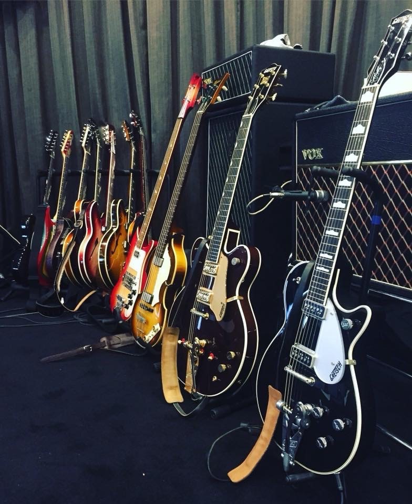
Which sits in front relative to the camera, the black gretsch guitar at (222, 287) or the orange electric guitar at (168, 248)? the black gretsch guitar
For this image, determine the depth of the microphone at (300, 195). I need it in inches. 67.4 in
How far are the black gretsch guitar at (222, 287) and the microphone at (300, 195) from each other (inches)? 14.7 in
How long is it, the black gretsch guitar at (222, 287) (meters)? 1.019 m
